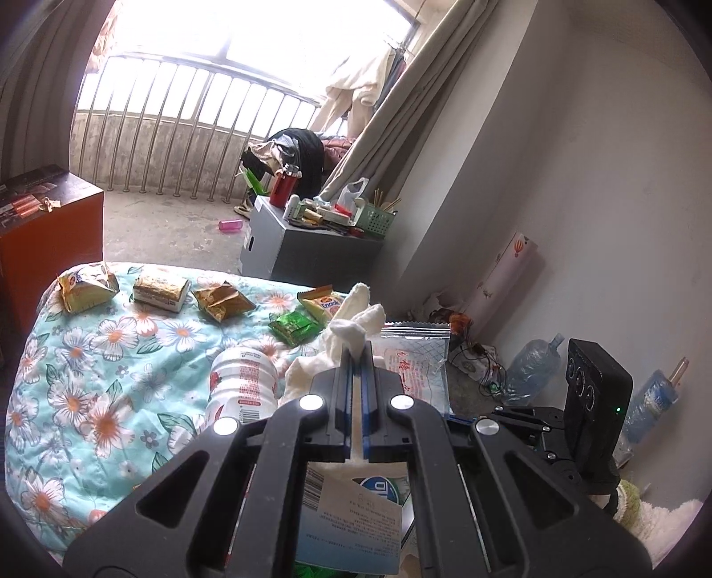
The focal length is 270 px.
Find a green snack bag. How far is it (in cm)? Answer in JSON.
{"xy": [293, 328], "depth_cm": 37.4}
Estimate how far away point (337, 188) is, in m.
1.32
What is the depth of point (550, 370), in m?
1.13
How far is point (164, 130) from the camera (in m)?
1.35
